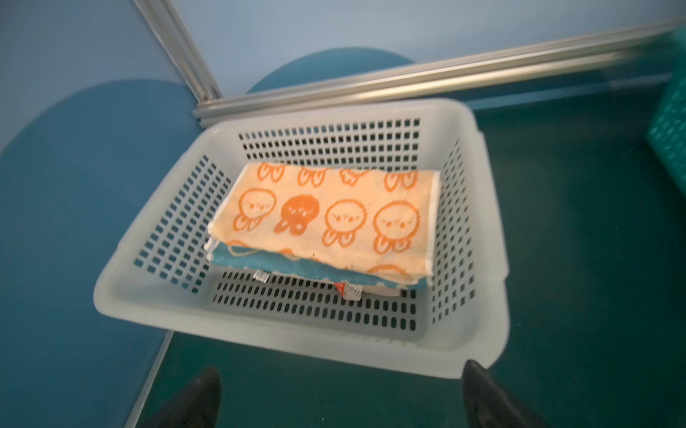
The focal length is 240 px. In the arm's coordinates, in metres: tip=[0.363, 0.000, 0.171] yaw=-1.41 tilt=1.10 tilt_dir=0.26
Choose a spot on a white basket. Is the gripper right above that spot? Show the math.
White basket: pixel (420, 332)
Spot straight below the gripper: (370, 387)
Gap right in the image ≈ 0.051 m
Gap up in the image ≈ 0.040 m
Image right, in the arm's axes = (cos(yaw), sin(yaw)) = (cos(-1.41), sin(-1.41)) = (0.160, -0.987)
Image up, in the arm's axes = (-sin(yaw), cos(yaw)) = (0.987, 0.160)
Move = gap right × image right + gap up × image up = 0.051 × (0.160, -0.987) + 0.040 × (0.987, 0.160) = (0.048, -0.044) m
New position = tip + move = (0.363, 0.000) + (0.048, -0.044) = (0.411, -0.044) m
Distance to move = √(0.048² + (-0.044)²) = 0.065 m
Lined up (within 0.02 m)? 0.065 ≥ 0.02, so no
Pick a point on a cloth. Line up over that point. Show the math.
Cloth: pixel (353, 220)
Spot straight below the gripper: (370, 387)
Gap right in the image ≈ -0.002 m
Gap up in the image ≈ 0.137 m
Image right, in the arm's axes = (cos(yaw), sin(yaw)) = (cos(-1.41), sin(-1.41)) = (0.160, -0.987)
Image up, in the arm's axes = (-sin(yaw), cos(yaw)) = (0.987, 0.160)
Move = gap right × image right + gap up × image up = -0.002 × (0.160, -0.987) + 0.137 × (0.987, 0.160) = (0.135, 0.024) m
New position = tip + move = (0.363, 0.000) + (0.135, 0.024) = (0.498, 0.024) m
Distance to move = √(0.135² + 0.024²) = 0.137 m
Lined up before the move (within 0.02 m)? 0.137 ≥ 0.02, so no
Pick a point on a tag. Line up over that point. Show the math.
Tag: pixel (261, 275)
Spot straight below the gripper: (370, 387)
Gap right in the image ≈ -0.108 m
Gap up in the image ≈ 0.096 m
Image right, in the arm's axes = (cos(yaw), sin(yaw)) = (cos(-1.41), sin(-1.41)) = (0.160, -0.987)
Image up, in the arm's axes = (-sin(yaw), cos(yaw)) = (0.987, 0.160)
Move = gap right × image right + gap up × image up = -0.108 × (0.160, -0.987) + 0.096 × (0.987, 0.160) = (0.077, 0.122) m
New position = tip + move = (0.363, 0.000) + (0.077, 0.122) = (0.440, 0.122) m
Distance to move = √(0.077² + 0.122²) = 0.144 m
Lined up before the move (within 0.02 m)? 0.144 ≥ 0.02, so no
